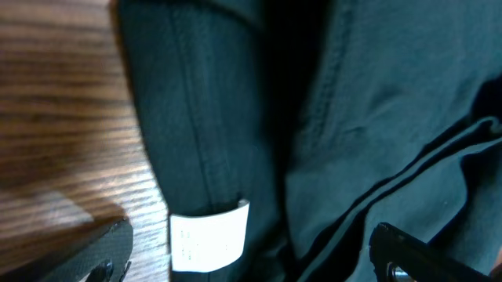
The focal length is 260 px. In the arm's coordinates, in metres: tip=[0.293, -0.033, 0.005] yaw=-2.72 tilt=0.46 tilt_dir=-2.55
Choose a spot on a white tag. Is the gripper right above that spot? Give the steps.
White tag: at (208, 237)
Going straight down, the gripper lands at: (235, 212)
Error right in the image ~ -0.012 m
Error up in the image ~ -0.010 m
Image right, in the arm's axes = (cos(yaw), sin(yaw)) = (cos(-2.72), sin(-2.72)) = (-0.912, -0.409)
Image up, in the arm's axes = (-sin(yaw), cos(yaw)) = (0.409, -0.912)
Move = error right * image right + error up * image up = -0.012 * (-0.912, -0.409) + (-0.010) * (0.409, -0.912) = (0.007, 0.014) m
New position = tip + move = (0.293, -0.033) + (0.007, 0.014) = (0.300, -0.019) m
Length of the move = sqrt(0.007**2 + 0.014**2) = 0.016 m
Lined up (within 0.02 m)? 0.016 < 0.02, so yes
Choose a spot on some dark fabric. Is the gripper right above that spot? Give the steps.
Dark fabric: at (318, 106)
Going straight down, the gripper lands at: (235, 212)
Error right in the image ~ 0.031 m
Error up in the image ~ 0.044 m
Image right, in the arm's axes = (cos(yaw), sin(yaw)) = (cos(-2.72), sin(-2.72)) = (-0.912, -0.409)
Image up, in the arm's axes = (-sin(yaw), cos(yaw)) = (0.409, -0.912)
Move = error right * image right + error up * image up = 0.031 * (-0.912, -0.409) + 0.044 * (0.409, -0.912) = (-0.010, -0.053) m
New position = tip + move = (0.293, -0.033) + (-0.010, -0.053) = (0.283, -0.086) m
Length of the move = sqrt((-0.010)**2 + (-0.053)**2) = 0.054 m
Lined up (within 0.02 m)? 0.054 >= 0.02, so no
